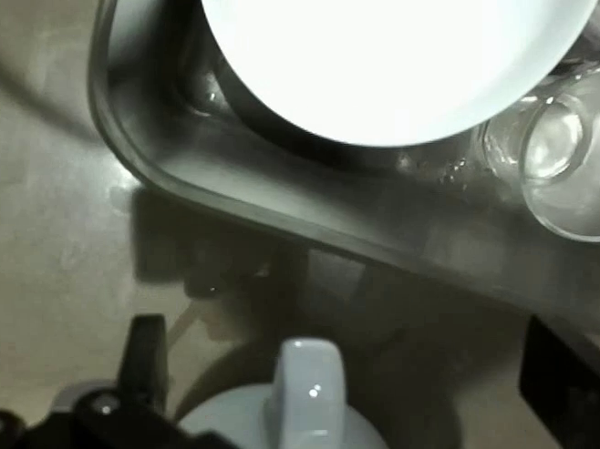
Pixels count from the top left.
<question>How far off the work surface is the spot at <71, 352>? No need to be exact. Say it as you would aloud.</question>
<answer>Zero millimetres</answer>
